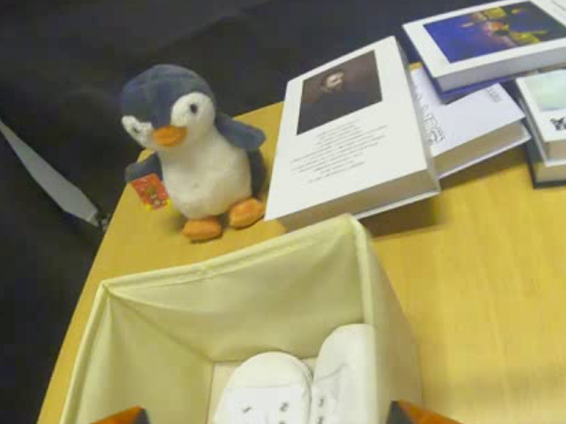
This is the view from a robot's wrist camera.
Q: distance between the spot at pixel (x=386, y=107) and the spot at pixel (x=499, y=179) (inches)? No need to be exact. 6 in
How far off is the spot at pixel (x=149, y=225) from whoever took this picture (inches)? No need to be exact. 25 in
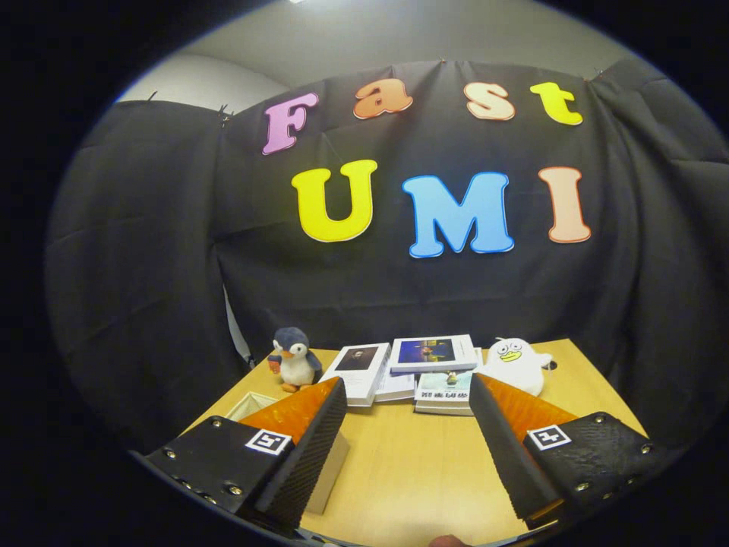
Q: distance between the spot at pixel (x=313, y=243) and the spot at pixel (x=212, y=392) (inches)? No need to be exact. 37 in
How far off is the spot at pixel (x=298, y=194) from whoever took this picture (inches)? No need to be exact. 37 in
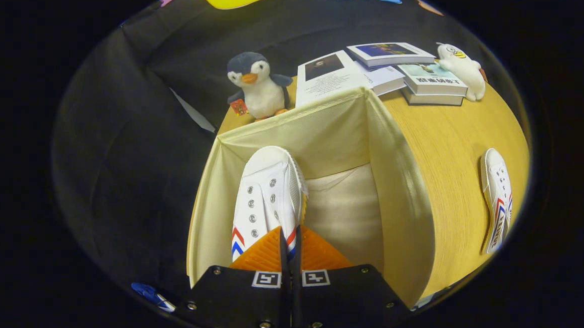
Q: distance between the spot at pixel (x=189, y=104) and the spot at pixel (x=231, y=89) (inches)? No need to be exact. 12 in
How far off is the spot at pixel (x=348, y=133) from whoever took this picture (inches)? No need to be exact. 7 in
